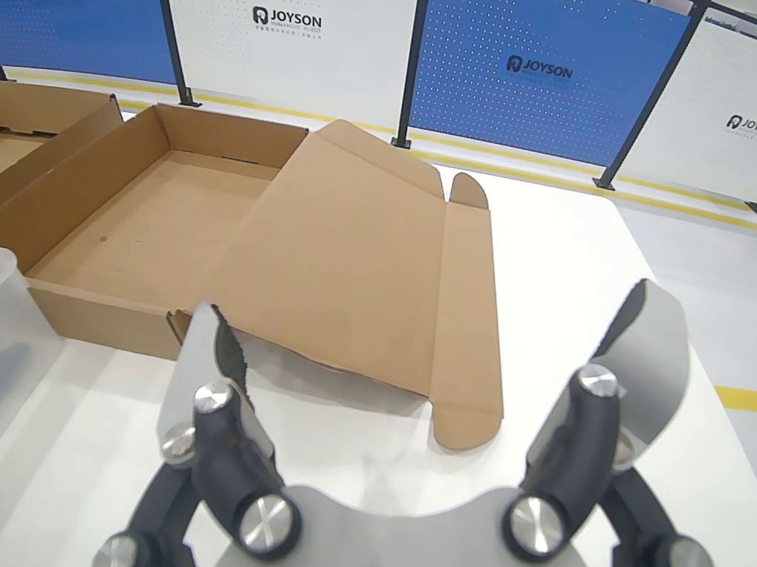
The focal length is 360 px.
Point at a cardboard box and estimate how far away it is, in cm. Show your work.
Pixel: (328, 244)
Edges: (38, 180), (496, 313)
Size in the image = √((496 − 38)² + (313 − 180)²) = 477 px
True size ≈ 48.6 cm
Distance = focal length × true size ÷ size in the image = 360 × 48.6 ÷ 477 = 36.7 cm
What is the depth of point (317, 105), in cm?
236.8
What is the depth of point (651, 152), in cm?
236.5
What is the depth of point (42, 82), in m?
2.27
